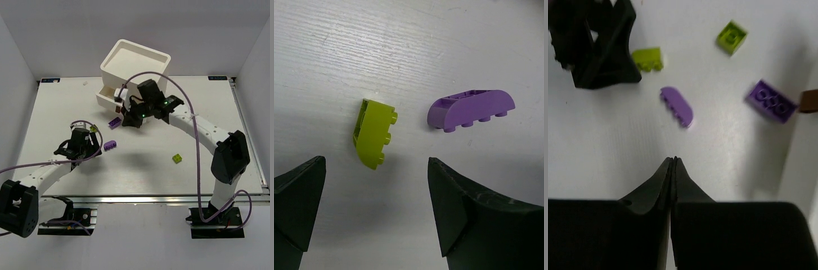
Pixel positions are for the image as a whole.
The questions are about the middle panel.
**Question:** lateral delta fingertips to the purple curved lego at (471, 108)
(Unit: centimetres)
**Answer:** 7.2 centimetres right, more or less.

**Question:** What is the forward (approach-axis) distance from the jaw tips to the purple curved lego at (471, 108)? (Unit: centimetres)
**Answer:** 4.1 centimetres or so.

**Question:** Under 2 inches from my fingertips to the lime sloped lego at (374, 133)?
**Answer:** Yes.

